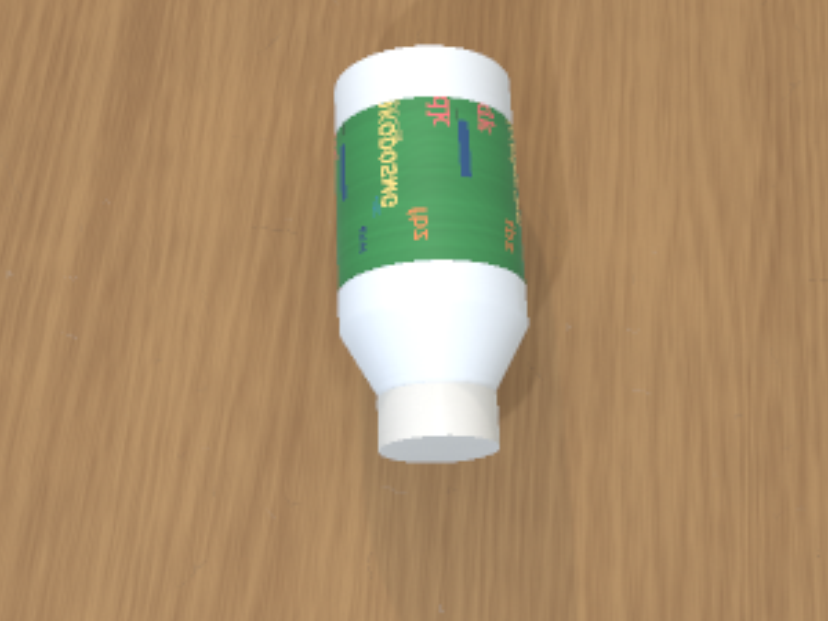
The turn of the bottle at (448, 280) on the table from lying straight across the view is 88°.
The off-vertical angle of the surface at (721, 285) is 90°.
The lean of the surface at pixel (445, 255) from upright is 84°.
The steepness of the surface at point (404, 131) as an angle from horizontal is 16°.
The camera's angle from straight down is 19°.
